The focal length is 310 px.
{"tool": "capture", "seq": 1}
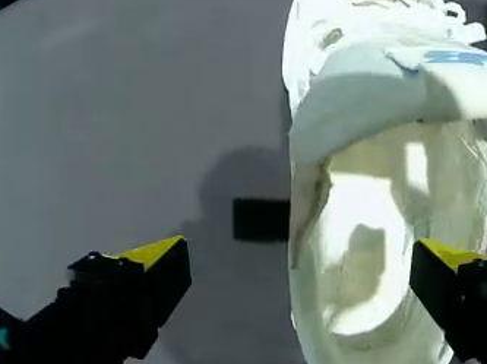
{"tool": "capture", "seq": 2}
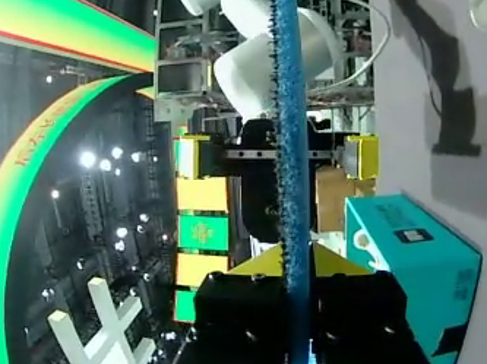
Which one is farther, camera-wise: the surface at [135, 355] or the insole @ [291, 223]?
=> surface at [135, 355]
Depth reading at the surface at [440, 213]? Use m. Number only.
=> 0.46
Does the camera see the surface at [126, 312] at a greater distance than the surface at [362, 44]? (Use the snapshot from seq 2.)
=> Yep.
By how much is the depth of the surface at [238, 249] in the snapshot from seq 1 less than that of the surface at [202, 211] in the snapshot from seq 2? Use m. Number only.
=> 7.43
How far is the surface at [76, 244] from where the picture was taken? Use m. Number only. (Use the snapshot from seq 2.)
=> 5.30
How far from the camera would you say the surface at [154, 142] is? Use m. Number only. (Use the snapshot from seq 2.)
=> 7.33
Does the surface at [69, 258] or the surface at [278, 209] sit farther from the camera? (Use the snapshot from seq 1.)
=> surface at [69, 258]
